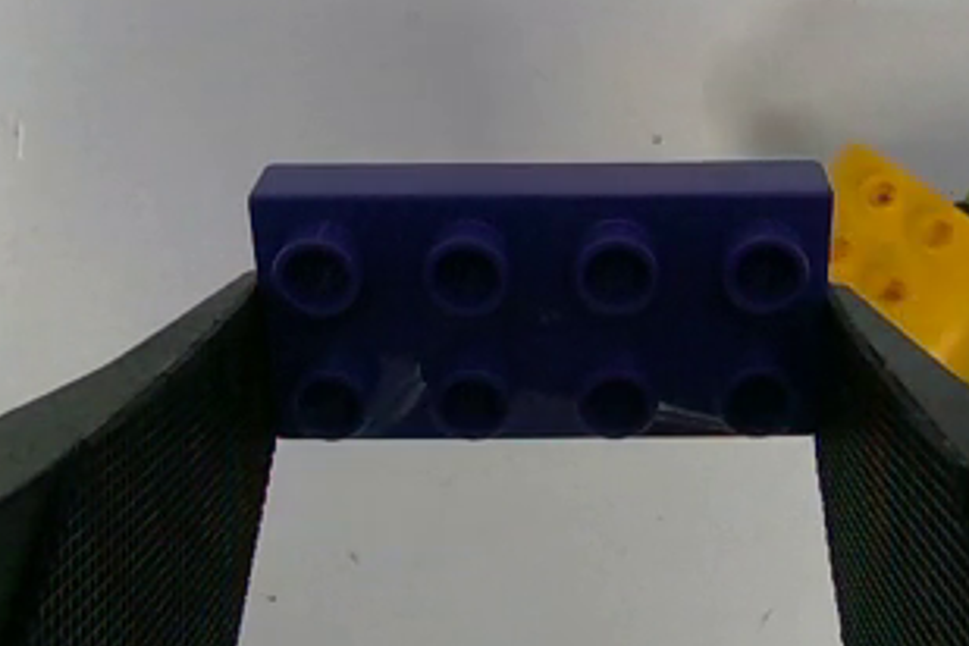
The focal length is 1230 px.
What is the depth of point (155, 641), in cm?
10.3
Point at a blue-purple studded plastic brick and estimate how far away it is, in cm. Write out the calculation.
Location: (446, 299)
Endpoints: (265, 303), (823, 298)
Size in pixels = √((823 - 265)² + (303 - 298)²) = 558 px
Physical size ≈ 6.0 cm
Distance = focal length × physical size / size in pixels = 1230 × 6.0 / 558 = 13.2 cm
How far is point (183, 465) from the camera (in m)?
0.109
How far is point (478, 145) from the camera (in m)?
0.315
